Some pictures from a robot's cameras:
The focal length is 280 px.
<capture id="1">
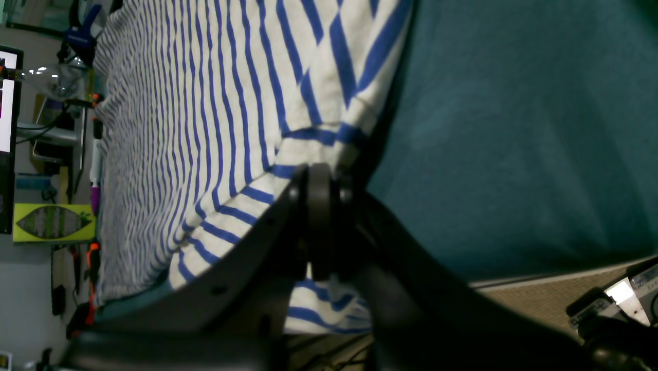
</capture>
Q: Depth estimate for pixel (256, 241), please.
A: About 7cm.
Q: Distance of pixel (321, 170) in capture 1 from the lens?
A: Estimated at 10cm.
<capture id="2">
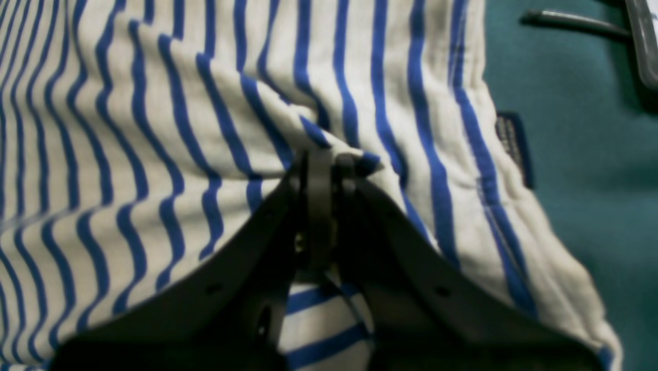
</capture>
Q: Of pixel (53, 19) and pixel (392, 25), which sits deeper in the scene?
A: Pixel (53, 19) is the farther one.
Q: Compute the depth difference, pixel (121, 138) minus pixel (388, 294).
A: Pixel (121, 138) is 7cm farther back.
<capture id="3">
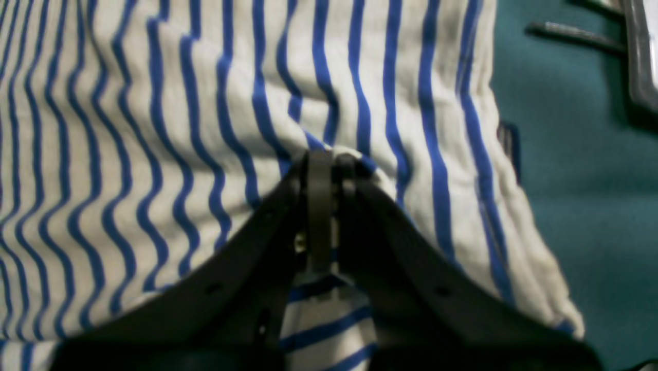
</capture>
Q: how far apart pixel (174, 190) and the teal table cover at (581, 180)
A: Best guess: 19cm.
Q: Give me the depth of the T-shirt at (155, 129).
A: The camera is 14cm from the T-shirt at (155, 129).
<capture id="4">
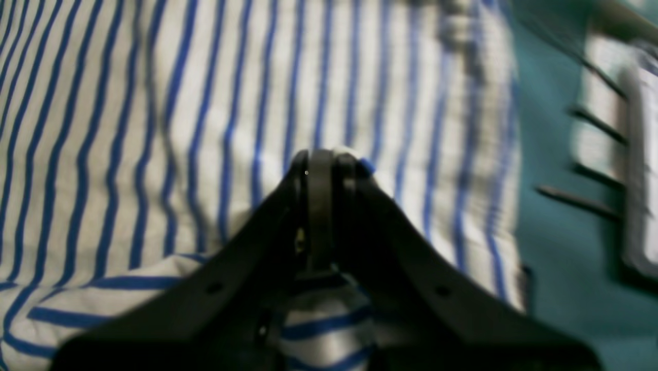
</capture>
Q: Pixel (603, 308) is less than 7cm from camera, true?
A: Nope.
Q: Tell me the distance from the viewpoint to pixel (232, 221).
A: Approximately 15cm.
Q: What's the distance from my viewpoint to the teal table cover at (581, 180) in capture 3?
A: About 12cm.
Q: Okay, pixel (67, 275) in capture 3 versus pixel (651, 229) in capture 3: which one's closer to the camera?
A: Pixel (651, 229) in capture 3 is closer.
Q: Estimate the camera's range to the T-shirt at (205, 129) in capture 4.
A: Depth: 16cm.
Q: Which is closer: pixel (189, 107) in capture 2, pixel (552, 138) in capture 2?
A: Should be pixel (552, 138) in capture 2.
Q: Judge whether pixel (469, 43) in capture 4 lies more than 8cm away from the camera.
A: Yep.
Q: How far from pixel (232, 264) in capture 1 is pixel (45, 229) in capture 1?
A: Close to 76cm.
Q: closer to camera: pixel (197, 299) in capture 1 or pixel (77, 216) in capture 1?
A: I'd say pixel (197, 299) in capture 1.
